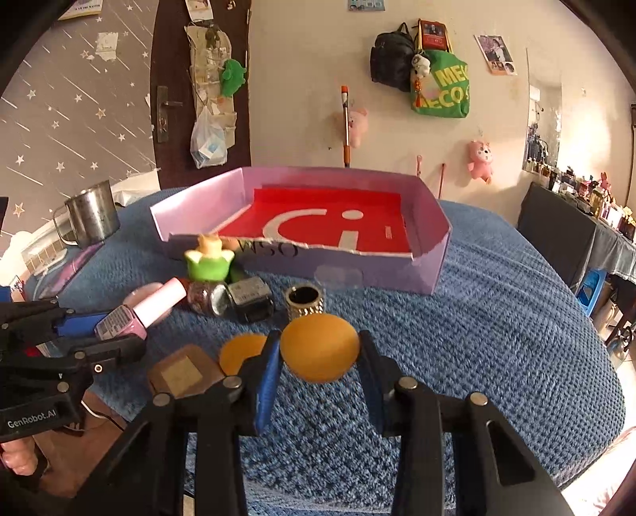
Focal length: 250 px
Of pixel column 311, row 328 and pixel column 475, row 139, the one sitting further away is pixel column 475, row 139.
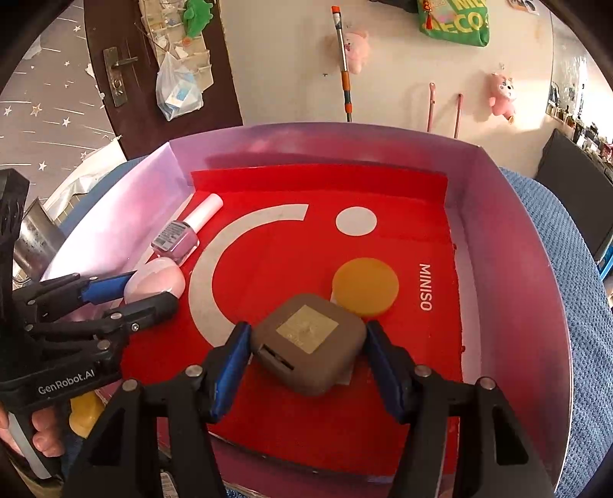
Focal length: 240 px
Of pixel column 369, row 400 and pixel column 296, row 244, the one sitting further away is pixel column 296, row 244.
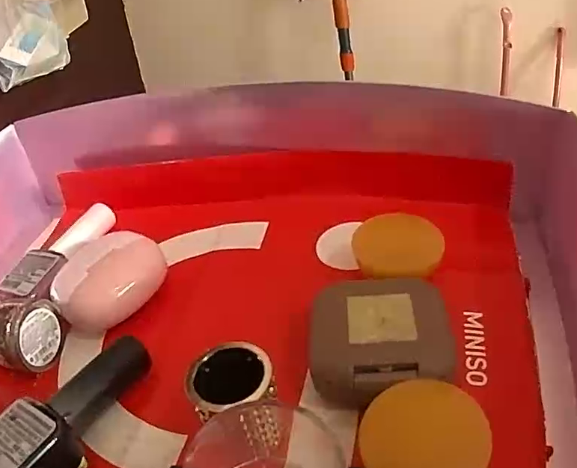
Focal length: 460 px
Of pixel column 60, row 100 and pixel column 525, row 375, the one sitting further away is pixel column 60, row 100.
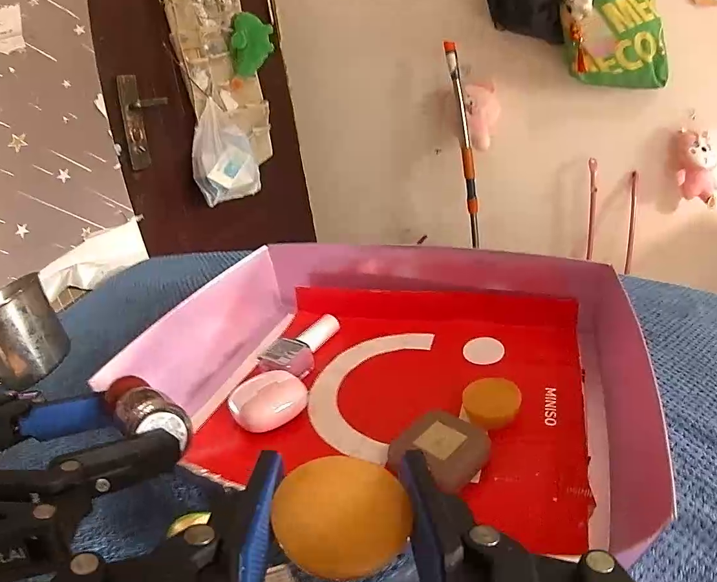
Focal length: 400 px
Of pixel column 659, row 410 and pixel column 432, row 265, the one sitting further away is pixel column 432, row 265.
